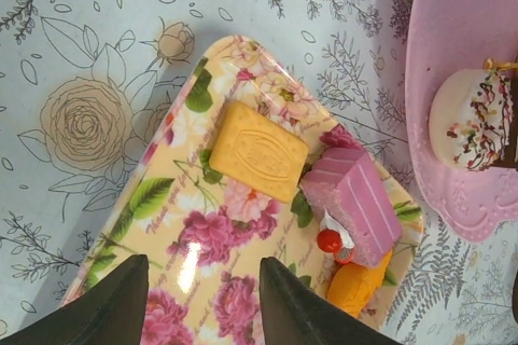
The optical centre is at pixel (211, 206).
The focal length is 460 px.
Q1. Measured from the gripper fingertips, where does the pink cake sit? Use mm and the camera axes x right, y down, z forward, and give x, y, z.
A1. (73, -27, 96)

